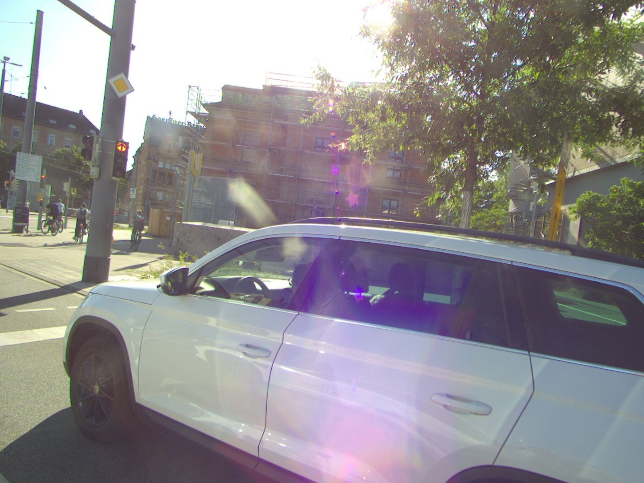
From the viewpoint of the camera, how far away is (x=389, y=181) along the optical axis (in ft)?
108

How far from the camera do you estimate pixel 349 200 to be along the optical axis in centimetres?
3248

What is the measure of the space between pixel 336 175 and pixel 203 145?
1214 centimetres

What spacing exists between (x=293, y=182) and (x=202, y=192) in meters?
9.50

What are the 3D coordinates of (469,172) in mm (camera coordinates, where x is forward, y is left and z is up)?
(4652, -1745, 790)

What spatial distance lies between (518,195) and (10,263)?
97.9ft

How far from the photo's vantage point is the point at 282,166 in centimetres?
3371

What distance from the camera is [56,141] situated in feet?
257

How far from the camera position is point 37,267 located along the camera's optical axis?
10615 mm

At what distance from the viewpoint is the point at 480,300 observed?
172 cm

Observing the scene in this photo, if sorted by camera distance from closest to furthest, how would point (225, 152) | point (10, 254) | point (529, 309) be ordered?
1. point (529, 309)
2. point (10, 254)
3. point (225, 152)

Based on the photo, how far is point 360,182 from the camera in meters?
33.2

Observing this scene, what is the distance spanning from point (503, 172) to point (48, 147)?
91749 mm

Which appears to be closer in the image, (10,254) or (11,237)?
(10,254)

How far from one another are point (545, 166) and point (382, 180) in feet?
95.0

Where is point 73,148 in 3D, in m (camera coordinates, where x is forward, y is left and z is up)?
(72.96, 43.92, 15.87)

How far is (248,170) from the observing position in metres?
33.8

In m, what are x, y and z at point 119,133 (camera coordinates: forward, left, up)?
(9.32, 4.58, 2.37)

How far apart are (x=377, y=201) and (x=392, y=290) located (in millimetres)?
30447

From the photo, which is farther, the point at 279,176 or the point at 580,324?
the point at 279,176

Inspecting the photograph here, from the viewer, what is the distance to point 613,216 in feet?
63.7

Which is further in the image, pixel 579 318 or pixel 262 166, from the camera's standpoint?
pixel 262 166

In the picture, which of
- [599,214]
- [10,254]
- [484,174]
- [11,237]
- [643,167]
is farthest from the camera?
[599,214]
